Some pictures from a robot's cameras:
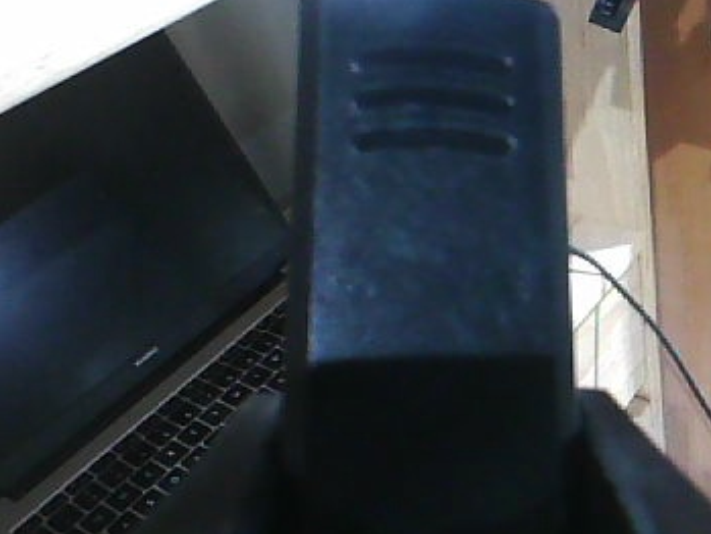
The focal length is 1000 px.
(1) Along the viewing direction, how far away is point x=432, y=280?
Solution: 9.4 centimetres
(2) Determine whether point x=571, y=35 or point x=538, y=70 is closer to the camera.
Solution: point x=538, y=70
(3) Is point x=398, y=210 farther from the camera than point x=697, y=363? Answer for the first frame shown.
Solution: no
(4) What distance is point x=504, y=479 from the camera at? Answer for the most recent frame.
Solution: 9.2 centimetres
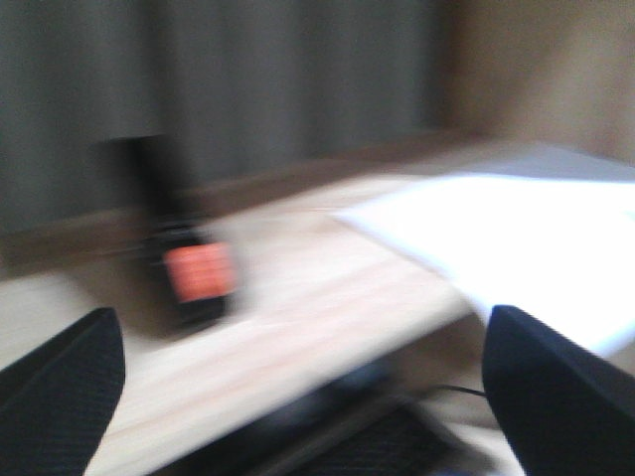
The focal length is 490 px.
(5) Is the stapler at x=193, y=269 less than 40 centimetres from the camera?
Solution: yes
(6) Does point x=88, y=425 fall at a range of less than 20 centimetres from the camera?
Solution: yes
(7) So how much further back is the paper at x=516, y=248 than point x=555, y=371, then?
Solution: 25.0 centimetres
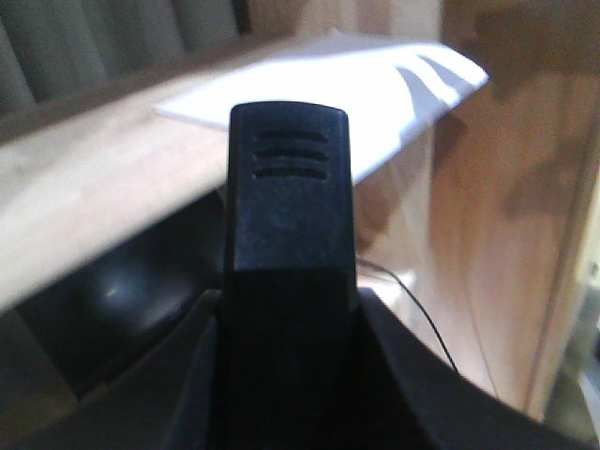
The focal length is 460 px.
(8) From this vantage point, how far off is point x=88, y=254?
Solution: 26.4 centimetres
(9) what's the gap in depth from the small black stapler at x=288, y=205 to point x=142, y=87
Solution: 39.3 centimetres
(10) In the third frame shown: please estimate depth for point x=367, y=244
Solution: 69.0 centimetres
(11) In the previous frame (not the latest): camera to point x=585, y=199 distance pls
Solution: 39.8 centimetres
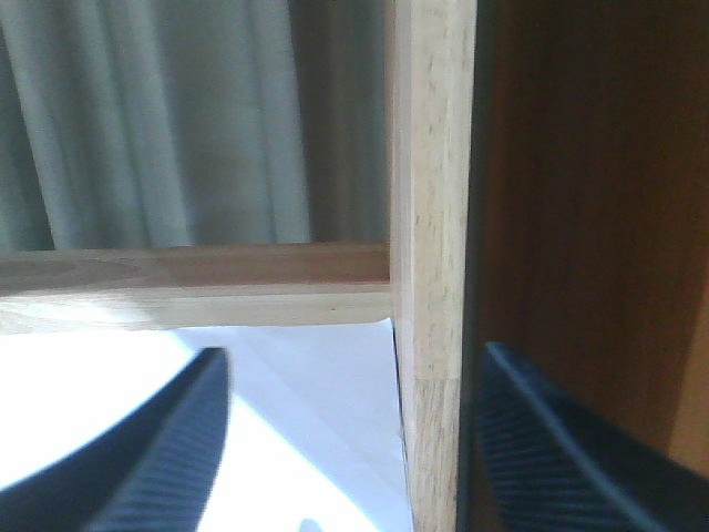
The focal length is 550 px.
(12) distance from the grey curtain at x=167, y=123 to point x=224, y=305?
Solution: 27.8 centimetres
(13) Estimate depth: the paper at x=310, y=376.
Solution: 32.8 centimetres
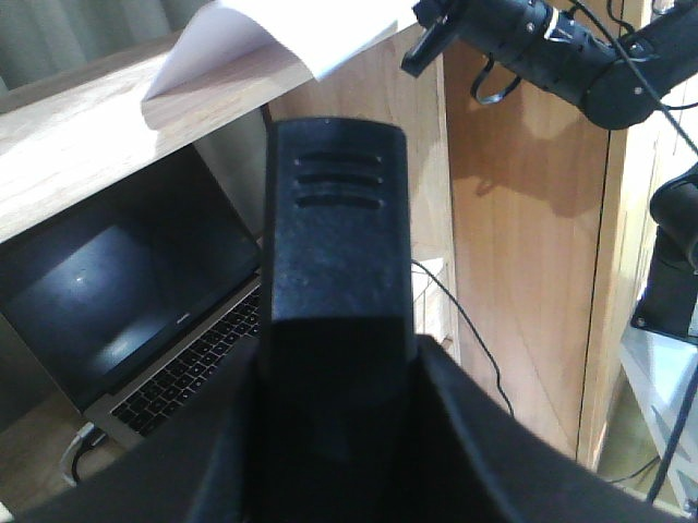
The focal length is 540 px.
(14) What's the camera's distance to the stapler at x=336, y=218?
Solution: 10.2 centimetres
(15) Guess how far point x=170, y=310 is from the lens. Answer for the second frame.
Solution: 27.5 centimetres
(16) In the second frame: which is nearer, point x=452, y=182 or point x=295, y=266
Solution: point x=295, y=266
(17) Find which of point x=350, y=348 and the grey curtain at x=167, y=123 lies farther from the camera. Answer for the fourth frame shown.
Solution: the grey curtain at x=167, y=123
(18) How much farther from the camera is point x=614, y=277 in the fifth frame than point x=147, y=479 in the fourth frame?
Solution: 68.6 centimetres
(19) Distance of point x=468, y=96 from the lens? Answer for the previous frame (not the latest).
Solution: 13.9 centimetres
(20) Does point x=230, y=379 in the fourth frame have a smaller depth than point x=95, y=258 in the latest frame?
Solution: yes
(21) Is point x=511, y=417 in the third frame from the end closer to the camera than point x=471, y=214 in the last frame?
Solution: yes
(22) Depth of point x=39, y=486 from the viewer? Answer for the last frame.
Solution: 56.5 centimetres
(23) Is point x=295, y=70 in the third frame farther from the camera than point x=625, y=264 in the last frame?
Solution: no
